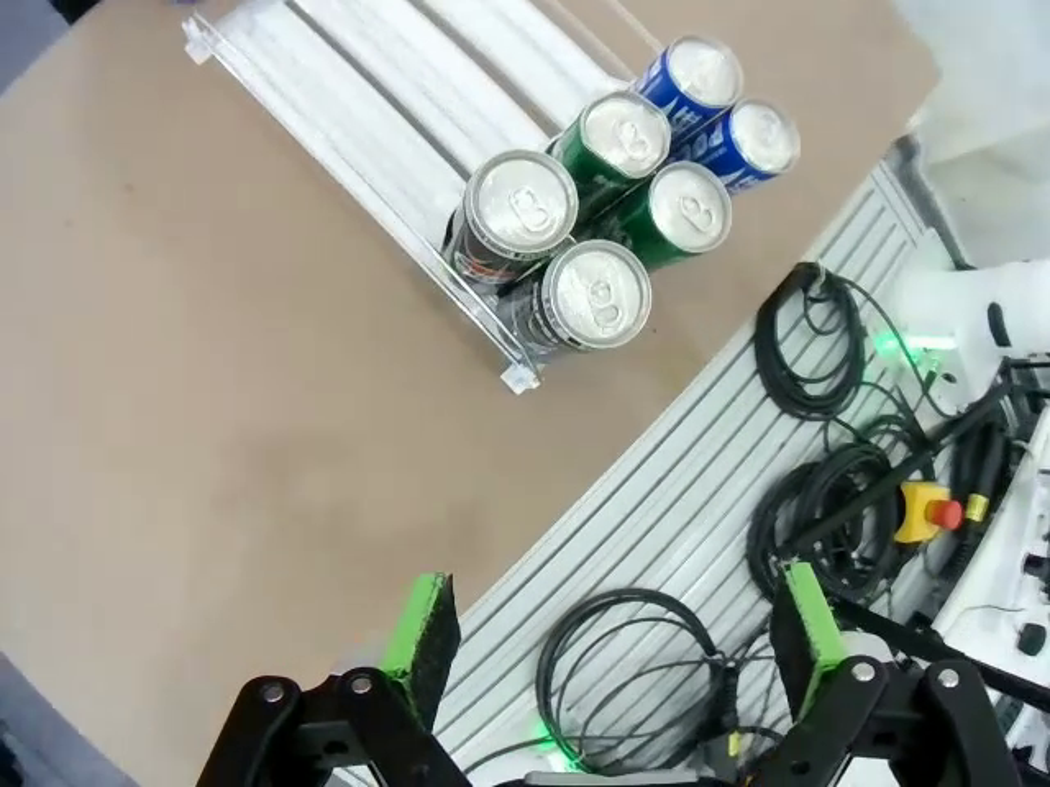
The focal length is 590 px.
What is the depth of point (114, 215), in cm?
35.3
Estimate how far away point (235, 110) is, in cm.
37.2
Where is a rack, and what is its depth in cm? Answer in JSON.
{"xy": [399, 90], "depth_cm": 39.3}
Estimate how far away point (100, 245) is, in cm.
35.2
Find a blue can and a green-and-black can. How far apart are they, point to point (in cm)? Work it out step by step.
Blue can: pixel (694, 81), depth ~ 30.1 cm
Green-and-black can: pixel (673, 220), depth ~ 29.9 cm
Difference in the image plane ~ 9.2 cm
Depth difference = 30.1 - 29.9 = 0.2 cm
Straight-line distance = sqrt(difference in the image plane**2 + depth difference**2) = sqrt(9.2**2 + 0.2**2) = 9.2 cm
